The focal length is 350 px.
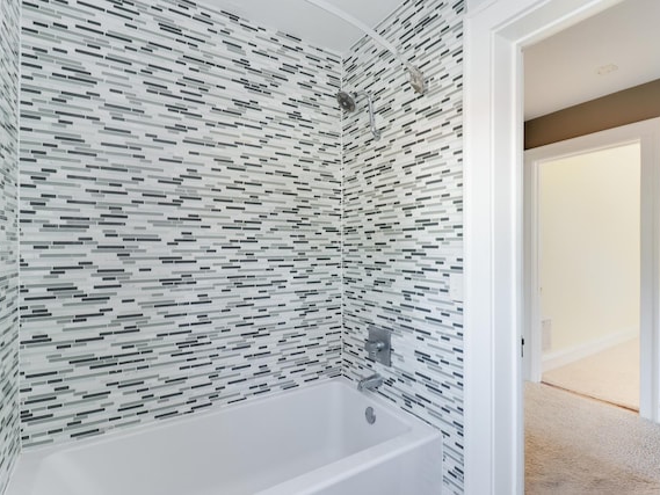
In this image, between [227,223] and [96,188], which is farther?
[227,223]

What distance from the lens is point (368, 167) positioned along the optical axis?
189 cm

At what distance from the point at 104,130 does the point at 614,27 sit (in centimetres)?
261

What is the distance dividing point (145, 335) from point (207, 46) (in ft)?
4.45

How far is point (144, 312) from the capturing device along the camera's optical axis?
1523 mm

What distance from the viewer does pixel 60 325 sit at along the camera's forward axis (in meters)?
1.38

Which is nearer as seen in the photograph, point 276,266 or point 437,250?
point 437,250

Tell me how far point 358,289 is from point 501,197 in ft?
3.05

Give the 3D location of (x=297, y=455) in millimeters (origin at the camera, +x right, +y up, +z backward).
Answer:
(-169, -1093, -1832)

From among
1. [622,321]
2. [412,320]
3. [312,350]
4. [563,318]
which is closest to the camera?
[412,320]

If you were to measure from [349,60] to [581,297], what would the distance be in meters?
3.68

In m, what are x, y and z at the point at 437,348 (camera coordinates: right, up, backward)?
(0.47, -0.44, -1.49)

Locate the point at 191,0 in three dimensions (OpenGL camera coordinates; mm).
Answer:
(-631, 1133, -1610)

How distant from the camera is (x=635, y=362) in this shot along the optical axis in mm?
3645

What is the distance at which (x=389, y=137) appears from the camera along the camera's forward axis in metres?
1.74

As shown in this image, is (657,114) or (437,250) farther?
(657,114)

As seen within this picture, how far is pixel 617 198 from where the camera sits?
4.25 meters

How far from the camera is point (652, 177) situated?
2.47m

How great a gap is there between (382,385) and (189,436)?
36.8 inches

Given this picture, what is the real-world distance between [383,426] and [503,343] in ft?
2.45

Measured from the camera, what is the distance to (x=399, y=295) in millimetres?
1681

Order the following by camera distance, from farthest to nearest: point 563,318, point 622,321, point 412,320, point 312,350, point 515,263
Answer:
point 622,321, point 563,318, point 312,350, point 412,320, point 515,263

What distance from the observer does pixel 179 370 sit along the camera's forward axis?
5.26 feet
